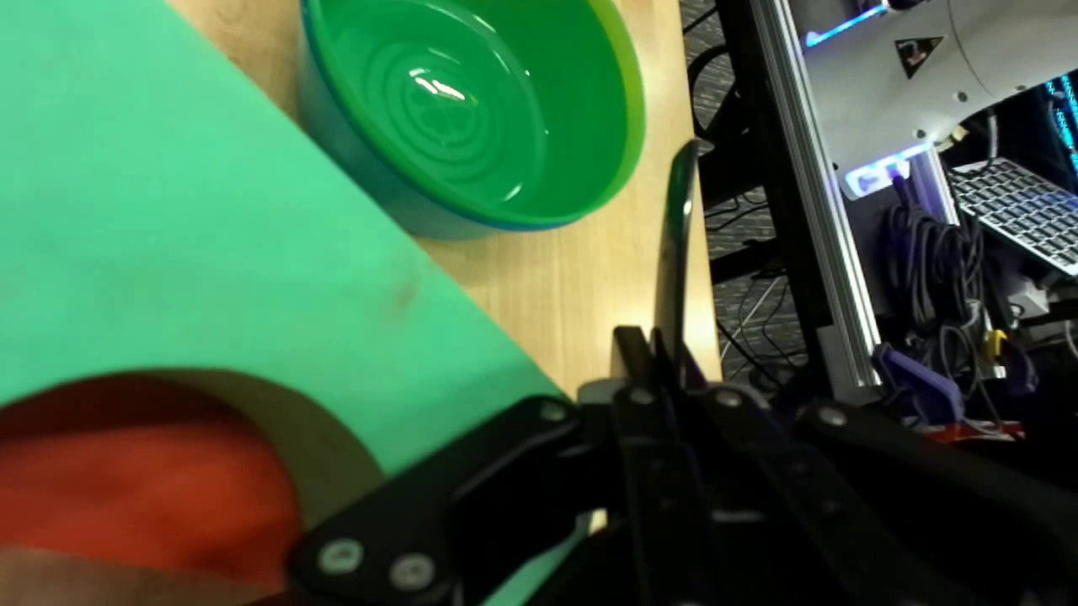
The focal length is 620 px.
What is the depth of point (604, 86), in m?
0.234
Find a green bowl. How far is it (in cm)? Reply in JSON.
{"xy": [473, 95], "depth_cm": 24.1}
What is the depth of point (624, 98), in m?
0.230
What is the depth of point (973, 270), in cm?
67.2
